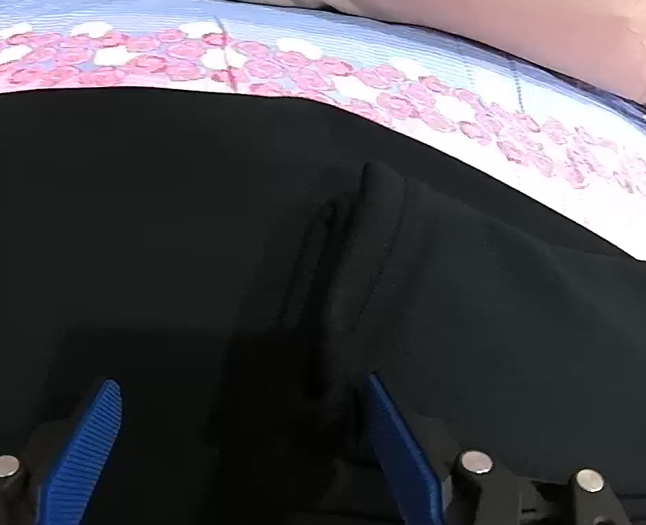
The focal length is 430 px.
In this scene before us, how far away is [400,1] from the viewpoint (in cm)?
36.4

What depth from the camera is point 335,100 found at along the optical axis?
29.4 centimetres

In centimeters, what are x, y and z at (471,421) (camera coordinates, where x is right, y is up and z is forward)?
(5.5, -5.6, 13.9)

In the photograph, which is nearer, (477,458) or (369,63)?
(477,458)

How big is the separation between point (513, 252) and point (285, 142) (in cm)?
11.9

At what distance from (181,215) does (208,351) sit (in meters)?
0.056

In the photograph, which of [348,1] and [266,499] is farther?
[348,1]

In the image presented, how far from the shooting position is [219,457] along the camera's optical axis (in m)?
0.116

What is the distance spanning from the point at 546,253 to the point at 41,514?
0.733ft

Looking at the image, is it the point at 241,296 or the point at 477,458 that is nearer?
the point at 477,458

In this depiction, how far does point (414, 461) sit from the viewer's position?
8.2 centimetres

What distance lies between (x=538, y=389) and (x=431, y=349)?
0.178ft

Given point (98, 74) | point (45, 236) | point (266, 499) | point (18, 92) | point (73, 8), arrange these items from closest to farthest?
point (266, 499), point (45, 236), point (18, 92), point (98, 74), point (73, 8)

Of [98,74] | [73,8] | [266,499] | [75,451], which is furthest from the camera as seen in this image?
[73,8]

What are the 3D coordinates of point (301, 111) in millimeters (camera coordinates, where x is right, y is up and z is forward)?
(-9, 78, 212)

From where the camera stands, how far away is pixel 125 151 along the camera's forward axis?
0.168 m

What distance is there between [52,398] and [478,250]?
6.93 inches

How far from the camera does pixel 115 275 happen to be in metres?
0.140

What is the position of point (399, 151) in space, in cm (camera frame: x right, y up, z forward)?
(4.1, 5.7, 21.6)

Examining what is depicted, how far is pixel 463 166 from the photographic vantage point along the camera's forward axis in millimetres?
233

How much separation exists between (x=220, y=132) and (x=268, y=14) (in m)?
0.271

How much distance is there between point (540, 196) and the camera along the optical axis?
0.942 feet

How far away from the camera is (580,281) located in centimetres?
19.7
